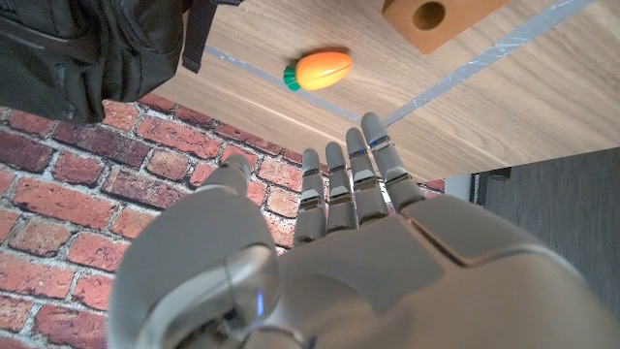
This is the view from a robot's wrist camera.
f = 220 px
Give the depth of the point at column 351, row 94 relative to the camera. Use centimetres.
31.7 cm
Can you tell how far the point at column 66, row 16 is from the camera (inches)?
6.8 in
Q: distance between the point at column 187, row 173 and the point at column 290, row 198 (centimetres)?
25.9 cm
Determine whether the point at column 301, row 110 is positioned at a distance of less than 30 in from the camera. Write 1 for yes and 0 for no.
1
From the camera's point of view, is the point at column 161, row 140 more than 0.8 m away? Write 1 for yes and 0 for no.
0
